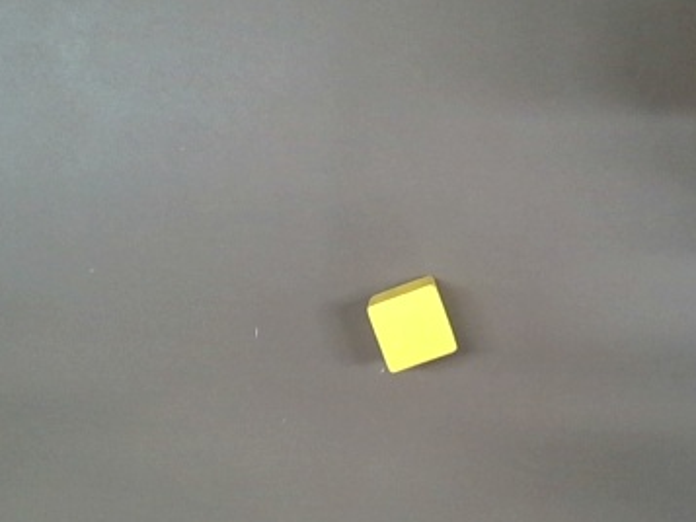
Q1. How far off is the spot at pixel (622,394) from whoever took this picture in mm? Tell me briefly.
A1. 549 millimetres from the camera.

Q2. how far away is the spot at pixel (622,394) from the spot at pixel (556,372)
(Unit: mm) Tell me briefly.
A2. Roughly 53 millimetres in a straight line.

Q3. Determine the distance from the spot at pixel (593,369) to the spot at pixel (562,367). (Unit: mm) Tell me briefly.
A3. roughly 23 millimetres

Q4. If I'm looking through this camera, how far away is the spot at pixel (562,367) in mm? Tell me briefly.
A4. 551 millimetres, roughly.

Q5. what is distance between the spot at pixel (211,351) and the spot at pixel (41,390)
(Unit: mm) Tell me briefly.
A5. Around 136 millimetres, point to point.

